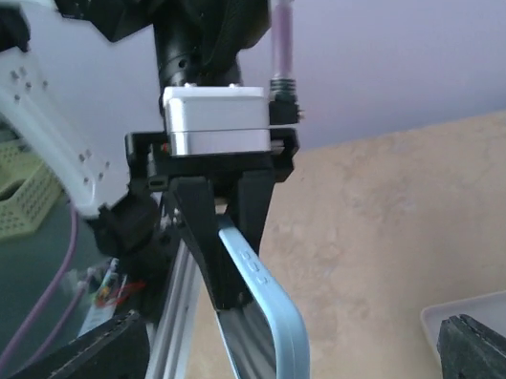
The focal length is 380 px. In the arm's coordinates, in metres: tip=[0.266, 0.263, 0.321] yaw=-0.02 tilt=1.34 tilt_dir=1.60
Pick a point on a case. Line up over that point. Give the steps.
Case: pixel (283, 324)
Spot straight below the gripper: below the image
Offset right in the image ≈ -0.008 m
Offset up in the image ≈ 0.021 m
Image right, in the arm's axes = (cos(yaw), sin(yaw)) = (cos(-0.02), sin(-0.02)) = (1.000, -0.020)
Image up, in the arm's axes = (-sin(yaw), cos(yaw)) = (0.020, 1.000)
Move = offset right * image right + offset up * image up = -0.008 * (1.000, -0.020) + 0.021 * (0.020, 1.000) = (-0.008, 0.021) m
Target = tip + move = (0.266, 0.263) + (-0.008, 0.021) = (0.258, 0.284) m
Length of the move = sqrt((-0.008)^2 + 0.021^2) = 0.022 m
Lined up already (within 0.02 m)? 0.022 >= 0.02, so no
